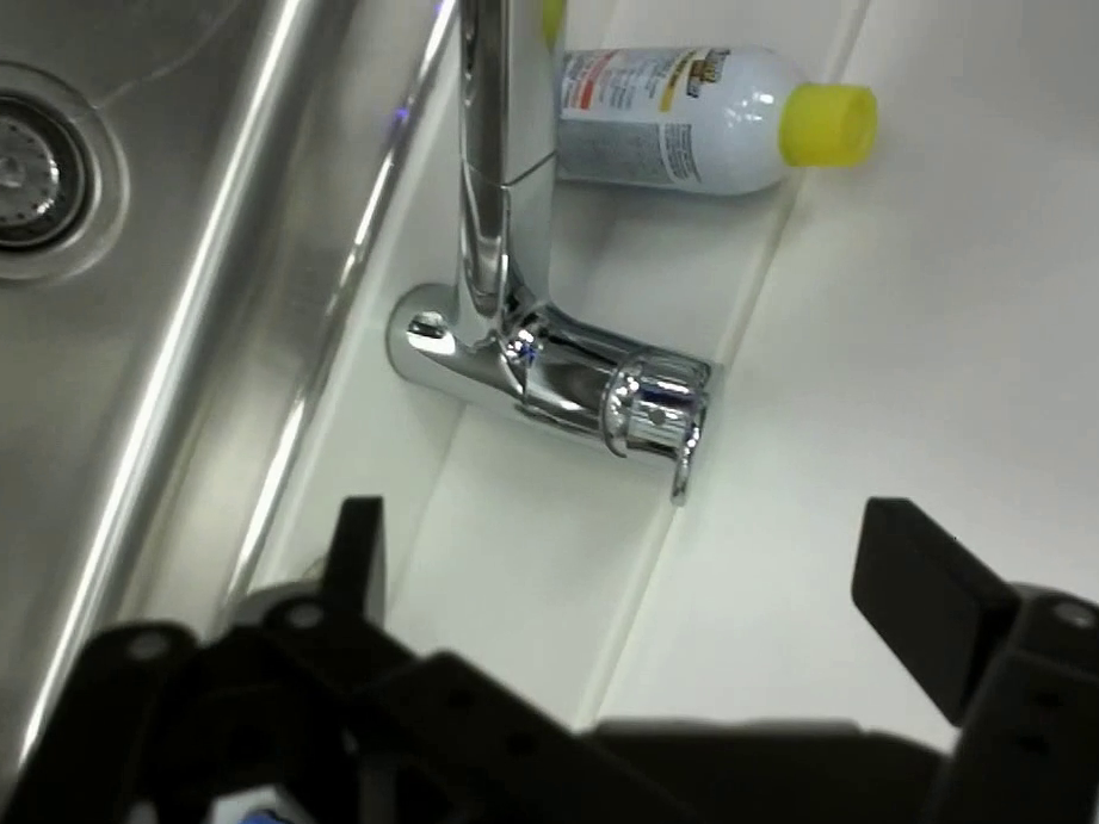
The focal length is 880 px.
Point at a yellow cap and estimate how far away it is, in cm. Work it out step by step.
Location: (832, 111)
Opposite edges: (780, 125), (876, 125)
Span in the image = 876 - 780 = 96 px
Physical span ≈ 3.9 cm
Depth = focal length · physical span / span in the image = 880 · 3.9 / 96 = 35.8 cm
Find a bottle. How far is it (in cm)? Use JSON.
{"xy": [693, 121], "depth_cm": 39.4}
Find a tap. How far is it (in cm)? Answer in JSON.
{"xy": [487, 344], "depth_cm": 42.9}
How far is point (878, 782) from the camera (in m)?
0.088
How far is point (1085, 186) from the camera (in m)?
0.355
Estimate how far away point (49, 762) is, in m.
0.088
